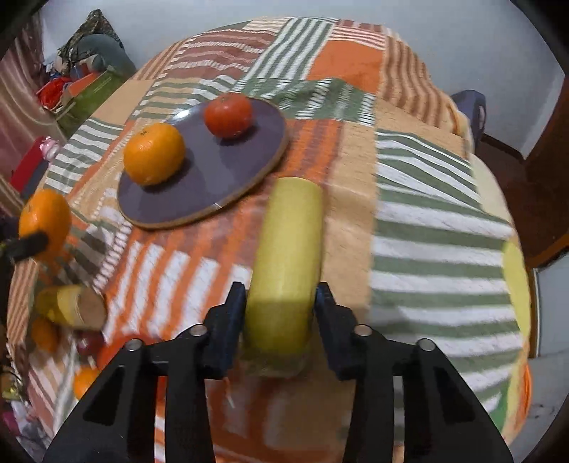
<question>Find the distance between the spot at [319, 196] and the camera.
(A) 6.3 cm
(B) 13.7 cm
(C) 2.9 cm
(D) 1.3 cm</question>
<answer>(B)</answer>
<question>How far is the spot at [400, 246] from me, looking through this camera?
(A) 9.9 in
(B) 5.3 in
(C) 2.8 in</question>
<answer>(B)</answer>
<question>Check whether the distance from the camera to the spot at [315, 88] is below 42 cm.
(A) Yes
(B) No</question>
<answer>(A)</answer>
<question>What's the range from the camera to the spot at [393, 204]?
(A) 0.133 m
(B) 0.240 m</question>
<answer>(A)</answer>
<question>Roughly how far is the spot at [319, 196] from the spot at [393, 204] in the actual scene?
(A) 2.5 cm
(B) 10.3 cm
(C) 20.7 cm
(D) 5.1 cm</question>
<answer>(D)</answer>
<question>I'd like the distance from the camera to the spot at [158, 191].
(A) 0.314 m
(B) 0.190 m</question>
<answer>(B)</answer>
